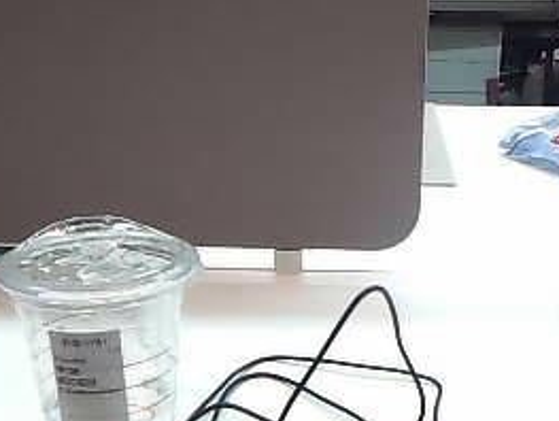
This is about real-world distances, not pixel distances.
[INFO] straight-line distance the point at [458, 32] to the point at [270, 128]: 407.5 centimeters
[INFO] the point at [290, 9] depth from viewpoint: 69.4 centimeters
[INFO] the point at [519, 124] to the point at [279, 171] straight line: 59.2 centimeters
[INFO] 3D dist the point at [513, 364] to the point at [9, 103]: 41.4 centimeters
